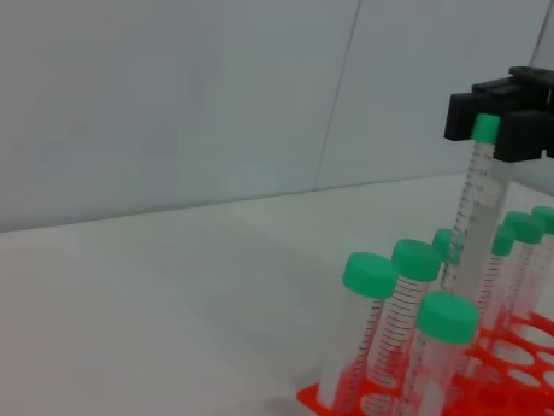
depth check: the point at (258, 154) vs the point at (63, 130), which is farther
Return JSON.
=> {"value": "point at (258, 154)"}
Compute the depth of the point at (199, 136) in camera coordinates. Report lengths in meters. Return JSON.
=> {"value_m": 0.612}
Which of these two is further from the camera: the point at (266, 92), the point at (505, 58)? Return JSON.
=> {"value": "point at (505, 58)"}
